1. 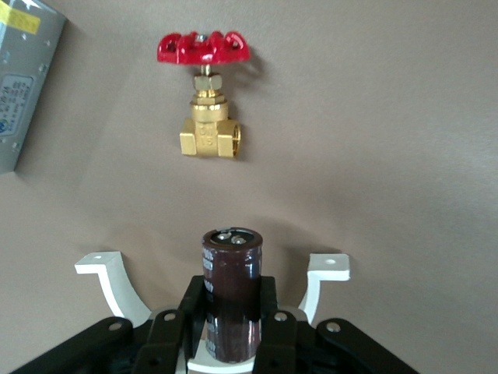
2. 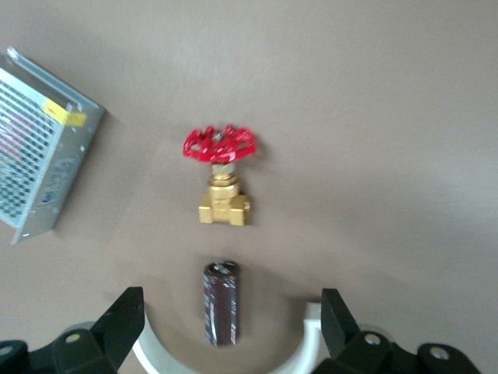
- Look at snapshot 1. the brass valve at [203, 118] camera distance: 0.178 m
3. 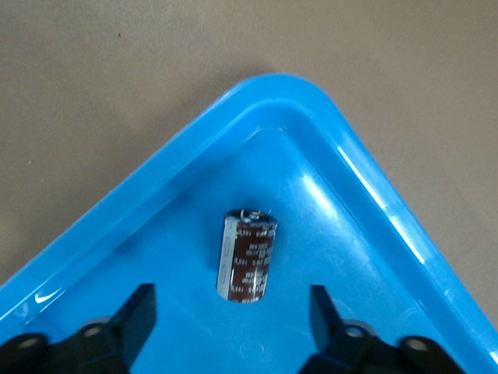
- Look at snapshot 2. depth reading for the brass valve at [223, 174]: 0.217 m
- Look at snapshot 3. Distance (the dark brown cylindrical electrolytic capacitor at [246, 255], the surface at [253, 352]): 0.090 m
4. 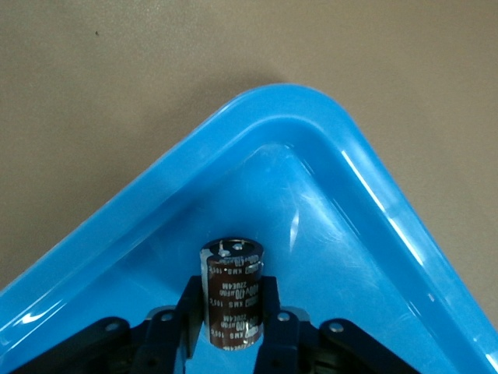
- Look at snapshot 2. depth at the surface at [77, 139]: 0.241 m
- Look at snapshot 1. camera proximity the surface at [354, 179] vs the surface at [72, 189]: the surface at [354, 179]
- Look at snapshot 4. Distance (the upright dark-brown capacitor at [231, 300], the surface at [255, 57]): 0.114 m
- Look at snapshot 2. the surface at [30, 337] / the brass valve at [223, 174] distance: 0.282 m
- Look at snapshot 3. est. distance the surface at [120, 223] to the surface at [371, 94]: 0.157 m
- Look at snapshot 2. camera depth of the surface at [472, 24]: 0.196 m
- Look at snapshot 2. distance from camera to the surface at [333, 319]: 0.126 m
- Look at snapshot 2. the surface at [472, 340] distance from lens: 0.233 m
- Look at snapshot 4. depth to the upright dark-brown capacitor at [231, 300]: 0.136 m
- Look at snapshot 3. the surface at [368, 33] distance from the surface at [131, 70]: 0.135 m
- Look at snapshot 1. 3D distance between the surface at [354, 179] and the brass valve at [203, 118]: 0.103 m
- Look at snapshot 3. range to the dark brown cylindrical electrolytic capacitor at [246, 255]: 0.158 m
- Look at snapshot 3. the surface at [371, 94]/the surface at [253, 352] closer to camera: the surface at [371, 94]
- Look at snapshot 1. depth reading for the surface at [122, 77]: 0.208 m
